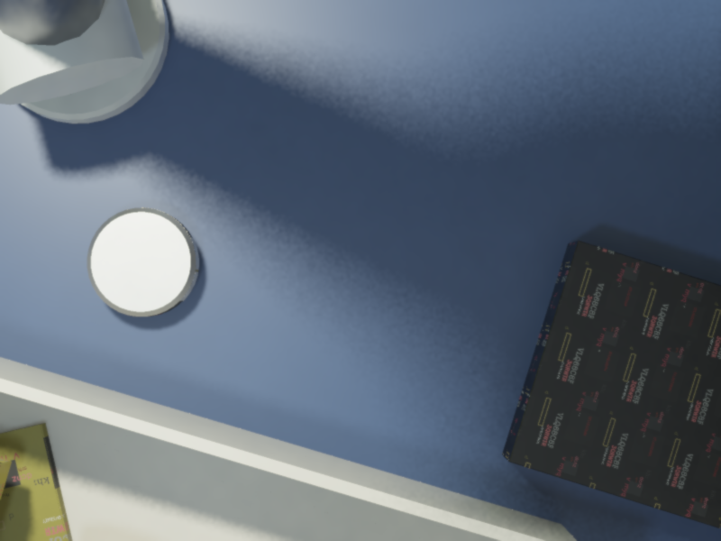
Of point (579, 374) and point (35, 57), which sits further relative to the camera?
point (579, 374)

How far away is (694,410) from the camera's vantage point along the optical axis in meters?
1.337

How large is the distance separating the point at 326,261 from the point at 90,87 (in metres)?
0.234

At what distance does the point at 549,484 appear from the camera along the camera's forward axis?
55.28 inches

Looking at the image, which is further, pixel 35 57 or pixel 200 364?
pixel 200 364

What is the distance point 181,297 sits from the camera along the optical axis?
1376 millimetres

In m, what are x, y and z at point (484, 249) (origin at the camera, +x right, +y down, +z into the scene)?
(0.099, -0.017, 1.408)

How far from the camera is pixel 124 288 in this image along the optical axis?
54.04 inches

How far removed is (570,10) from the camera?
1.412 metres

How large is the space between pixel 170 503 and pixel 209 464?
4.3cm

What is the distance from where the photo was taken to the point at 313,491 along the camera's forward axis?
140.1 centimetres

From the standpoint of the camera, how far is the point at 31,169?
141.0cm

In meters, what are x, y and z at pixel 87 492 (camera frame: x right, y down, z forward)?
(-0.216, 0.176, 1.401)

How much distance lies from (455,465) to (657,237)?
0.794 ft

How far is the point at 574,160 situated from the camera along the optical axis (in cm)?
141.0

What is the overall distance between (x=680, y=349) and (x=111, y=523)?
0.465 m
